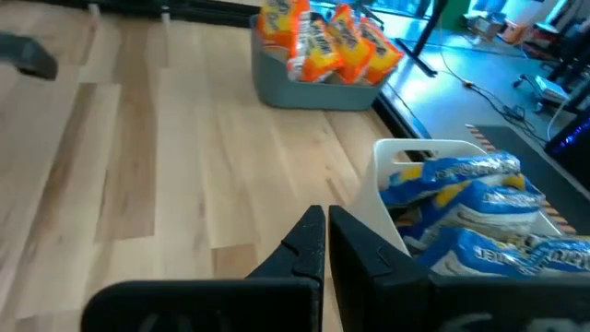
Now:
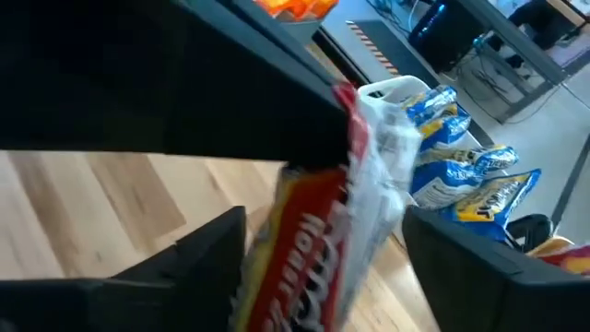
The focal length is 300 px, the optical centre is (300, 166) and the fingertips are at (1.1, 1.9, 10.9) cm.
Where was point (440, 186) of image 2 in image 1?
[454, 265]
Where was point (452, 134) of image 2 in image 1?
[492, 202]
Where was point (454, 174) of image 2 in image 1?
[475, 251]
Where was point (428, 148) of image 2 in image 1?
[449, 212]
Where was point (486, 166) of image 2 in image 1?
[546, 256]
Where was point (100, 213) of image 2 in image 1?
[88, 205]
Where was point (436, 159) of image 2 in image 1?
[451, 225]
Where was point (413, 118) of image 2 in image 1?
[433, 174]
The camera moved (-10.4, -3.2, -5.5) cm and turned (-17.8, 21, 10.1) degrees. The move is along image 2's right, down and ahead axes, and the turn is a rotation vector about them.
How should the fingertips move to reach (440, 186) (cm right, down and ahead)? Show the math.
Same point in image 1: (454, 265)
Lens distortion: small
With the camera's turn undone = (454, 265) rotated by (17.8, -21, -10.1) degrees = (334, 148)
Parallax in x = 334 - 440 = -106 px
Pixels from centre = 334 - 300 = 34 px
Depth = (focal length × move right - pixels from centre × move ahead) / parallax = (300 × (-10.4) - 34 × (-5.5)) / (-106) = (-3120 - (-187)) / (-106) = -2933 / (-106) = 27.7 cm
Right of the camera = (x - centre x) × depth / focal length = (440 - 300) × 27.7 / 300 = 12.9 cm
Down from the camera = (y - centre y) × depth / focal length = (186 - 166) × 27.7 / 300 = 1.8 cm
From the fingertips = (right, down, depth) - fingertips = (12.9, 1.8, 27.7) - (1.1, 1.9, 10.9) = (11.8, -0.1, 16.8) cm
Between the fingers? no
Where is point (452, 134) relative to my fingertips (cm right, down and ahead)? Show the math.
Same point in image 1: (492, 202)
Lens distortion: small
With the camera's turn undone = (492, 202) rotated by (17.8, -21, -10.1) degrees = (359, 87)
Parallax in x = 359 - 452 = -93 px
Pixels from centre = 359 - 300 = 59 px
Depth = (focal length × move right - pixels from centre × move ahead) / parallax = (300 × (-10.4) - 59 × (-5.5)) / (-93) = (-3120 - (-324.5)) / (-93) = -2795.5 / (-93) = 30.1 cm
Right of the camera = (x - centre x) × depth / focal length = (452 - 300) × 30.1 / 300 = 15.3 cm
Down from the camera = (y - centre y) × depth / focal length = (134 - 166) × 30.1 / 300 = -3.2 cm
From the fingertips = (right, down, depth) - fingertips = (15.3, -3.2, 30.1) - (1.1, 1.9, 10.9) = (14.2, -5.1, 19.2) cm
Between the fingers? no
